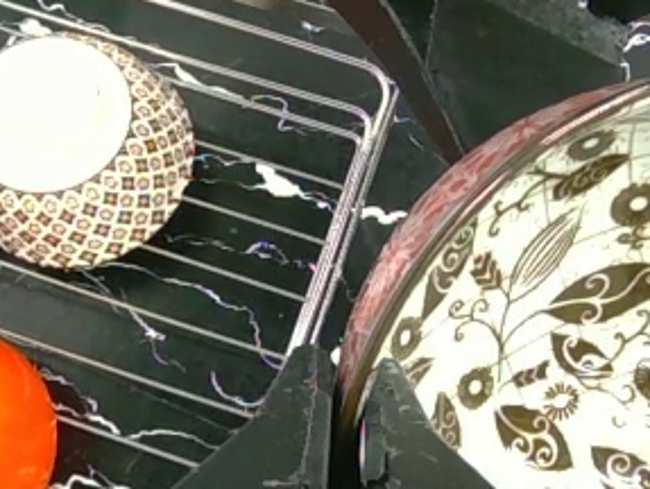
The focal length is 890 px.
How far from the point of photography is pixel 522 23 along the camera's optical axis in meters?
0.191

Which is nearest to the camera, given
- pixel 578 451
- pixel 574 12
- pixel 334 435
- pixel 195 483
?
pixel 195 483

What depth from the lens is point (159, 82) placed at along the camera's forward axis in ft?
1.412

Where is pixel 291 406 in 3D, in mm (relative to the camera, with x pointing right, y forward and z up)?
(-4, 116, -21)

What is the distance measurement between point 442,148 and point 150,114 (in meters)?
0.251

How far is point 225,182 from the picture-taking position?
471mm

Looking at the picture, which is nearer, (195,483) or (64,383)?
(195,483)

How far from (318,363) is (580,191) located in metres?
0.062

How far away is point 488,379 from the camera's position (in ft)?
0.543

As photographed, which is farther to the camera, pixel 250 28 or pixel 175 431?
pixel 250 28

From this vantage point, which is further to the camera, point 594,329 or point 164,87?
point 164,87

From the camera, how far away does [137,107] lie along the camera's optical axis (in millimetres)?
406

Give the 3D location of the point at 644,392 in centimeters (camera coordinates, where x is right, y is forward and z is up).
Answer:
(6.4, 17.3, -3.0)

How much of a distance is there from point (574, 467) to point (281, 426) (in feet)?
0.281

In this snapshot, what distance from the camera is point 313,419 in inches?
4.28

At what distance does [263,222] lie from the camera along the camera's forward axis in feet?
1.508

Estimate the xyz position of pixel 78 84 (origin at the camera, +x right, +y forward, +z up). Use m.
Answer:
(-0.108, 0.393, 0.070)

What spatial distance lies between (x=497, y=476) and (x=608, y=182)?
0.087m

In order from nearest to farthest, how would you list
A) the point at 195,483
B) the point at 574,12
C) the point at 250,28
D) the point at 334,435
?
1. the point at 195,483
2. the point at 334,435
3. the point at 574,12
4. the point at 250,28

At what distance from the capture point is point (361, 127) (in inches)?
18.86

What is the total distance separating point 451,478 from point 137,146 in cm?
33.4

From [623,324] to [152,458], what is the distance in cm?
30.6

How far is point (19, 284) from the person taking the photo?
0.457 m
